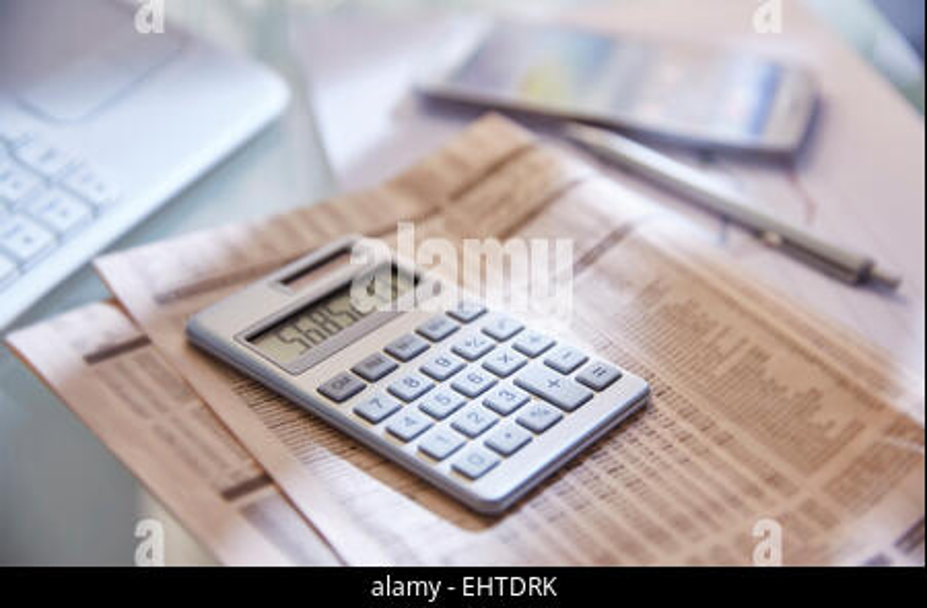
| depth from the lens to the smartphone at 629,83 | 0.506 m |
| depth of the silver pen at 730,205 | 0.453 m |
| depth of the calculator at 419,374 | 0.371 m |
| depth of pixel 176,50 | 0.494 m |
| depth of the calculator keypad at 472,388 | 0.365 m |
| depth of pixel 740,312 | 0.399 m |
